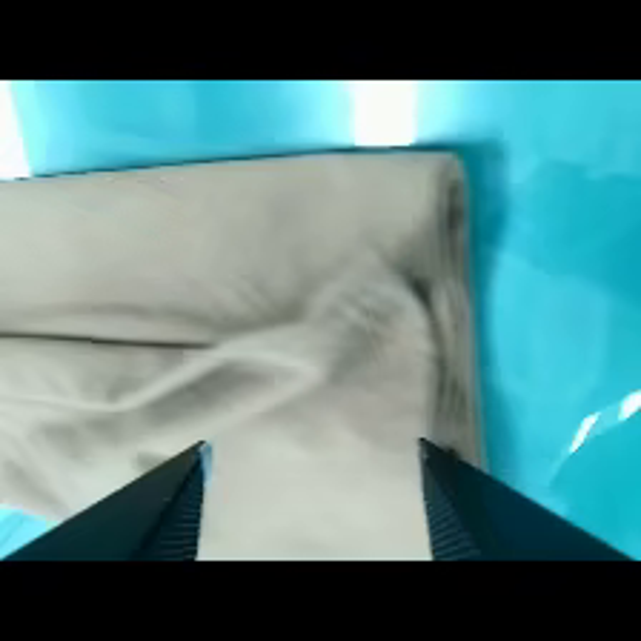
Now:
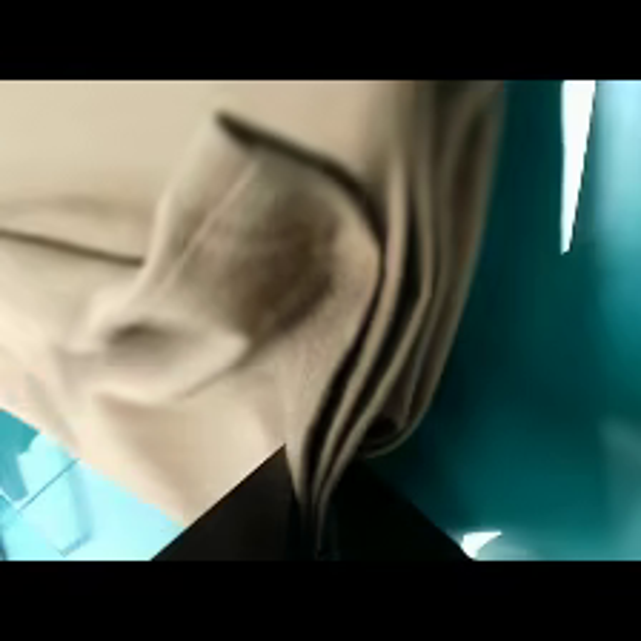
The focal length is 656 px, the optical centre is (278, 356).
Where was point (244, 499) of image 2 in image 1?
on the gripper
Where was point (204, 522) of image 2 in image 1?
on the gripper
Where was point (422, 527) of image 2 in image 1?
on the gripper
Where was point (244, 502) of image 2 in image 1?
on the gripper
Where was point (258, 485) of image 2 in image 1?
on the gripper
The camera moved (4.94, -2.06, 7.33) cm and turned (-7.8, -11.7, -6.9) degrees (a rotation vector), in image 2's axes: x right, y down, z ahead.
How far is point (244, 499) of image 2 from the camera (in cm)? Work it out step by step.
Match in image 1: it moves with the camera, so can't triangulate
Depth by eye ~ 12.9 cm
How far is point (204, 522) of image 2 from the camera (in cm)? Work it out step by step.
Match in image 1: it moves with the camera, so can't triangulate
Depth by eye ~ 11.9 cm
